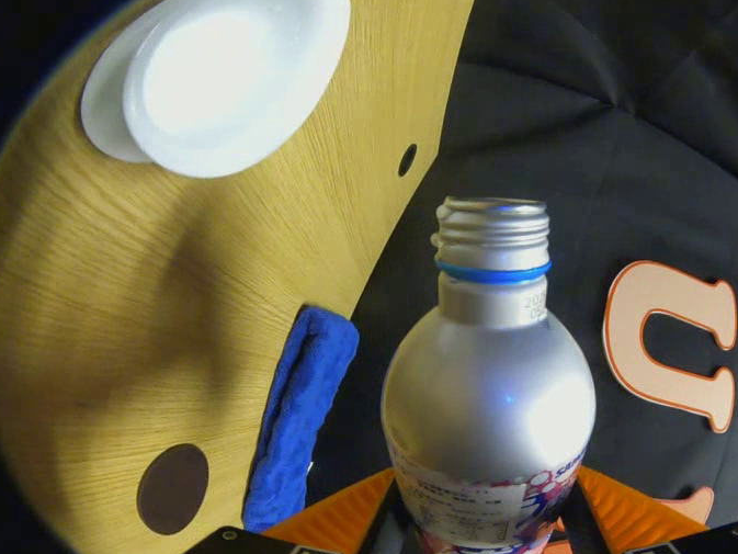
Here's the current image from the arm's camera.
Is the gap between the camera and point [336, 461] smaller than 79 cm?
Yes
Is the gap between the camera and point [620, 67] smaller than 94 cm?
Yes
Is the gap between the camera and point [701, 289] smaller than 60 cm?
Yes
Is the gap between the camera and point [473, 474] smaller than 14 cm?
Yes
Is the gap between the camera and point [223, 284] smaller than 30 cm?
Yes
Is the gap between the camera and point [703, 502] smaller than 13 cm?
No
